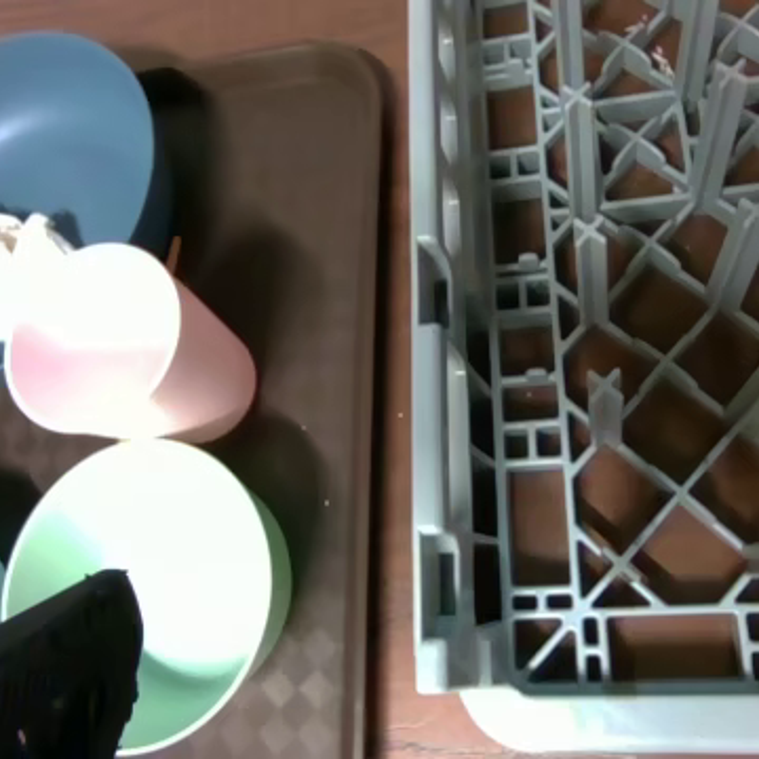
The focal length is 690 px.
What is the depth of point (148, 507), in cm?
29.8
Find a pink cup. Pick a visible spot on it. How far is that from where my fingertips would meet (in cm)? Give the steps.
Where the fingertips would meet: at (460, 627), depth ≈ 9.5 cm
Pink cup: at (127, 365), depth ≈ 29.6 cm
Forward = object depth − fingertip depth = 29.6 − 9.5 = 20.1 cm
Right of the fingertips ≈ -14.5 cm
Down from the fingertips ≈ -3.9 cm
Total distance = √(forward² + right² + down²) = √(20.1² + (-14.5)² + (-3.9)²) = 25.1 cm
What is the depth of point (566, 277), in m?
0.308
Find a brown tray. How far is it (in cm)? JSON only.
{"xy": [268, 114], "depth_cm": 38.1}
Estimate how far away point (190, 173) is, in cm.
38.1
